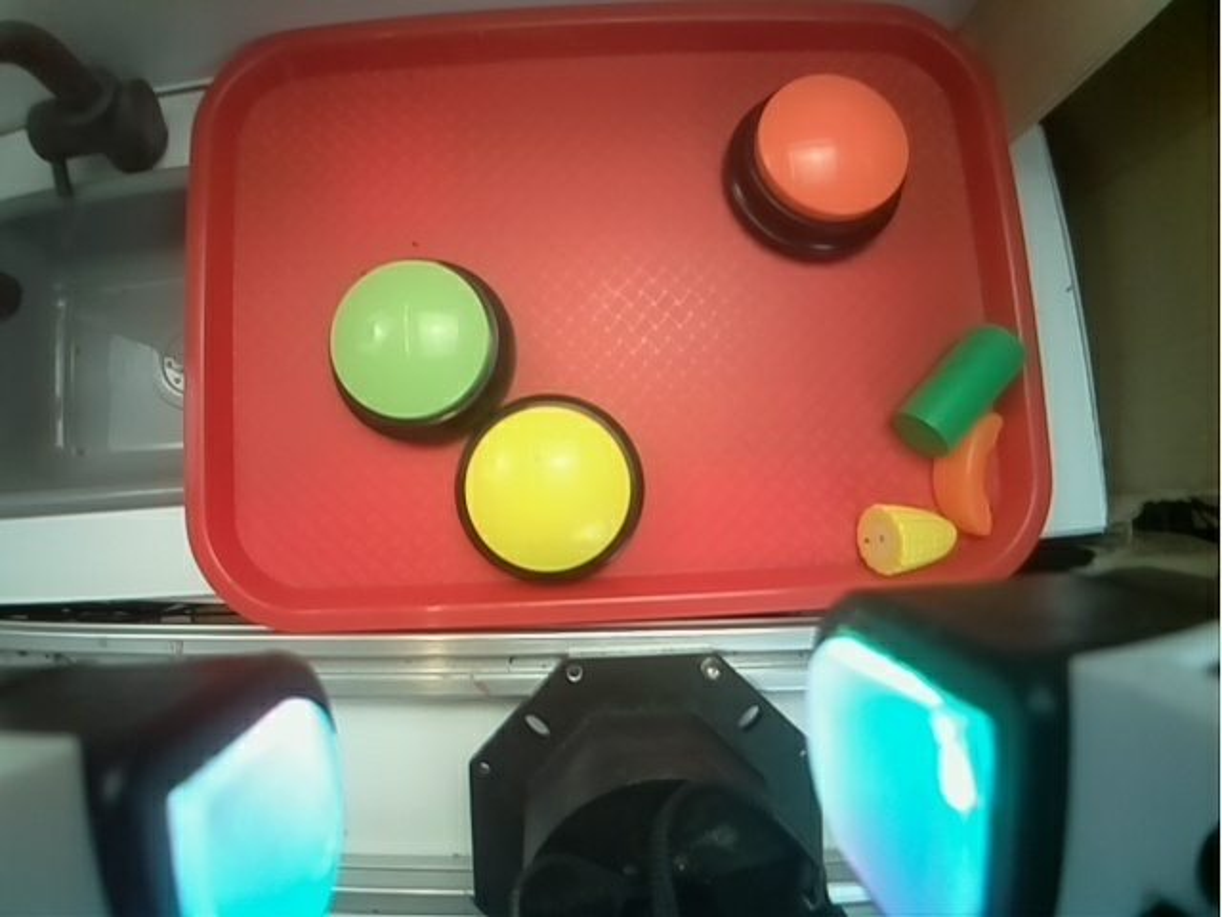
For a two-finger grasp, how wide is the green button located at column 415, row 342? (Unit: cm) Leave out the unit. 7.5
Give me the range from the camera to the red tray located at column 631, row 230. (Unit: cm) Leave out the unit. 31.0
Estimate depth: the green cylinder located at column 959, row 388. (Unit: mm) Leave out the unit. 278
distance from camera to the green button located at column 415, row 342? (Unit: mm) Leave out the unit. 277
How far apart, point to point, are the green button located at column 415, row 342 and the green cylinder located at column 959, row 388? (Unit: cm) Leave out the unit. 24.5
